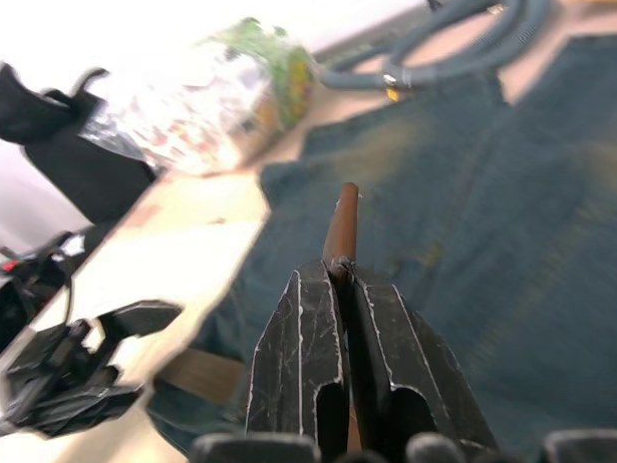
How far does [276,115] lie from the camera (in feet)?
1.78

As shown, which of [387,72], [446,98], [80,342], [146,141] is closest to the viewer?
[80,342]

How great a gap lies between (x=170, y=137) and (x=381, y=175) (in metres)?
0.38

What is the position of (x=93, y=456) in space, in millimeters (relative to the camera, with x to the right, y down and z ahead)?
(-190, 199, 345)

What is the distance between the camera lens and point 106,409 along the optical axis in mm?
256

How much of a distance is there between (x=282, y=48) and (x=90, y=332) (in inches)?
18.30

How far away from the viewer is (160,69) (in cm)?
59.0

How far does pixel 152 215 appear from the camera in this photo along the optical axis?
70.5 cm

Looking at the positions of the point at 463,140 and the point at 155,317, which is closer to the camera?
the point at 155,317

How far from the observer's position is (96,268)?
666 millimetres

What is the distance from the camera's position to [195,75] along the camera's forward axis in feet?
1.74

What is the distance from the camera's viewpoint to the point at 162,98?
1.880ft

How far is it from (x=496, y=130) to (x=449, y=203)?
8.9 cm

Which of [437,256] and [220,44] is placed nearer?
[437,256]

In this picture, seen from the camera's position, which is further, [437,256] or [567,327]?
[437,256]

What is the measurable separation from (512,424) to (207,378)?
0.756ft

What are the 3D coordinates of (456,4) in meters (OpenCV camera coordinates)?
(0.190, -0.290, 0.492)

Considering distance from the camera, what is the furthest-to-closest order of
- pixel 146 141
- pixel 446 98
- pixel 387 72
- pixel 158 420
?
pixel 146 141, pixel 387 72, pixel 446 98, pixel 158 420

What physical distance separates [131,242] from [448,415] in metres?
0.69

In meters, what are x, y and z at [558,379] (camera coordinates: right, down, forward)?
(0.128, 0.076, 0.198)

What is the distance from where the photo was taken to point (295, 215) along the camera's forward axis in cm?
42.8

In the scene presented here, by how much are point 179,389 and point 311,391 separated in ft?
1.05

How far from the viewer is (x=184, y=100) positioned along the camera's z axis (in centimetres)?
53.9
